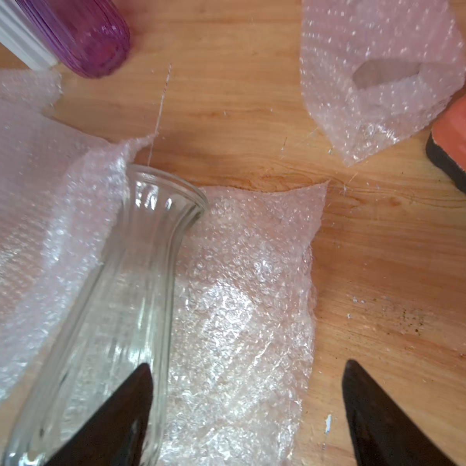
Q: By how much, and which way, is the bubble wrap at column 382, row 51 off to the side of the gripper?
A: Looks like 8.8 cm to the right.
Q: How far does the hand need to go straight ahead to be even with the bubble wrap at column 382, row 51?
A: I'd say 14.5 cm.
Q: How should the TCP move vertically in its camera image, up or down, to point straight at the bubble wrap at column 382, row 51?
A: Up from the camera's view.
